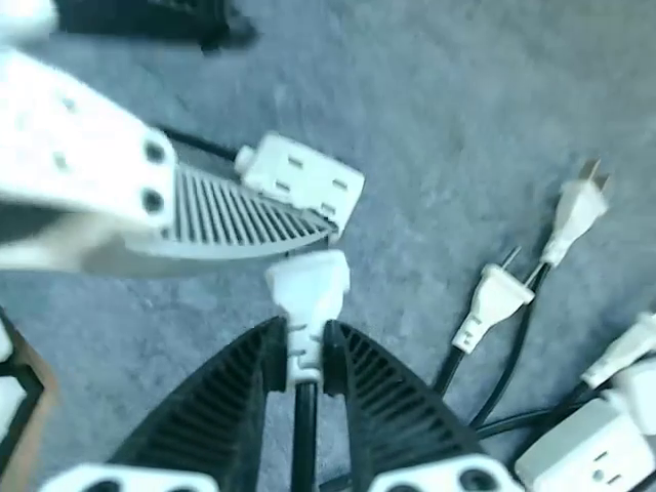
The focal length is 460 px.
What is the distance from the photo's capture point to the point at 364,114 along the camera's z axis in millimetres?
226

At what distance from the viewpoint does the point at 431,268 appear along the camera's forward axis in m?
0.21

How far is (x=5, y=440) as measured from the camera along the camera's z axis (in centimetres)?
18.3

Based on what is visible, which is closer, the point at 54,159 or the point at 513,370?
the point at 54,159

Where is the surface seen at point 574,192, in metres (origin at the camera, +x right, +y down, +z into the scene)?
(0.107, -0.025, 0.211)

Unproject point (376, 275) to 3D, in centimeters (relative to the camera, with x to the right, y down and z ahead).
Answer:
(1.7, 1.3, 21.1)

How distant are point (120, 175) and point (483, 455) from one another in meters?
0.08

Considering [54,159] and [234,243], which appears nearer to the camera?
[54,159]

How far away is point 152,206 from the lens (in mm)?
95

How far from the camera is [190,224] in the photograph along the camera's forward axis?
10.7 cm

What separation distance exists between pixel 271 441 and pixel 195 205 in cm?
12.4

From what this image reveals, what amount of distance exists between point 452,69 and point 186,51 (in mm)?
132

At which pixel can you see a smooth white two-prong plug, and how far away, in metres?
(309, 287), 0.137 metres

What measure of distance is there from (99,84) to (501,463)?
0.25 metres

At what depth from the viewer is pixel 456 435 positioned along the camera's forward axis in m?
0.08

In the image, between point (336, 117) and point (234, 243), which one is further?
point (336, 117)

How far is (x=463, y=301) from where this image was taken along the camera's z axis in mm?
211

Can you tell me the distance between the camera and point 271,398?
0.20 metres
